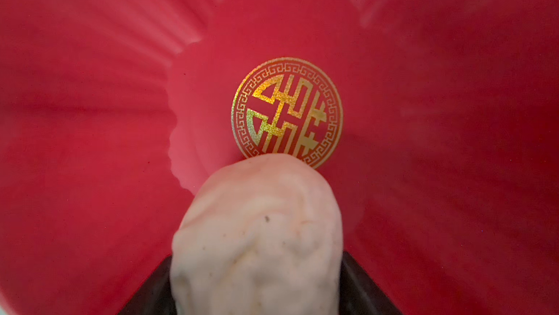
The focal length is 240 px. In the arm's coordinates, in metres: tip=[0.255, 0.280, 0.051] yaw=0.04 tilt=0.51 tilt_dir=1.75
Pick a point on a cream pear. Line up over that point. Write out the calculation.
Cream pear: at (257, 220)
Going straight down, the gripper lands at: (259, 268)
Gap right in the image ~ 0.001 m
Gap up in the image ~ 0.023 m
Image right, in the arm's axes = (cos(yaw), sin(yaw)) = (cos(0.04), sin(0.04)) = (0.999, 0.040)
Image up, in the arm's axes = (-sin(yaw), cos(yaw)) = (-0.040, 0.999)
Move = gap right * image right + gap up * image up = 0.001 * (0.999, 0.040) + 0.023 * (-0.040, 0.999) = (0.000, 0.023) m
New position = tip + move = (0.255, 0.280) + (0.000, 0.023) = (0.255, 0.303) m
Distance to move = sqrt(0.000**2 + 0.023**2) = 0.023 m
Lined up before the move (within 0.02 m)? 0.023 >= 0.02, so no
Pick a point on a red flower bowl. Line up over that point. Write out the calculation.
Red flower bowl: at (68, 70)
Going straight down, the gripper lands at: (259, 268)
Gap right in the image ~ -0.088 m
Gap up in the image ~ 0.075 m
Image right, in the arm's axes = (cos(yaw), sin(yaw)) = (cos(0.04), sin(0.04)) = (0.999, 0.040)
Image up, in the arm's axes = (-sin(yaw), cos(yaw)) = (-0.040, 0.999)
Move = gap right * image right + gap up * image up = -0.088 * (0.999, 0.040) + 0.075 * (-0.040, 0.999) = (-0.091, 0.071) m
New position = tip + move = (0.255, 0.280) + (-0.091, 0.071) = (0.164, 0.351) m
Distance to move = sqrt((-0.091)**2 + 0.071**2) = 0.115 m
Lined up before the move (within 0.02 m)? 0.115 >= 0.02, so no
